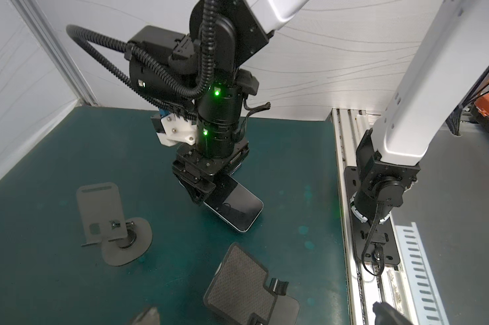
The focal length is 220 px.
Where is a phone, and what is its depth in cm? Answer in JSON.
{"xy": [231, 201], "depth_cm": 38.7}
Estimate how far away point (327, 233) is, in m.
0.395
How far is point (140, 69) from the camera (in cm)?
24.0
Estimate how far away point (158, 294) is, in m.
0.337
